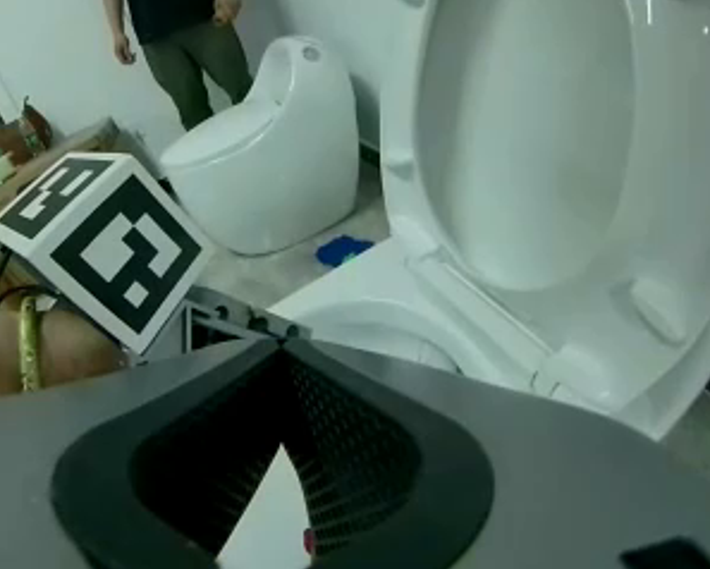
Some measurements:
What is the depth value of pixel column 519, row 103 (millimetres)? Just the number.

284

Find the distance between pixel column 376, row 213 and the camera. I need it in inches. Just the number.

47.0

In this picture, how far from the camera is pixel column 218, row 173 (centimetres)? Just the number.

91.9

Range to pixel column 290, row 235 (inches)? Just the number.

45.0

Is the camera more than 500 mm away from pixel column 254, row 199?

Yes

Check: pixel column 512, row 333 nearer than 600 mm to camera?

Yes

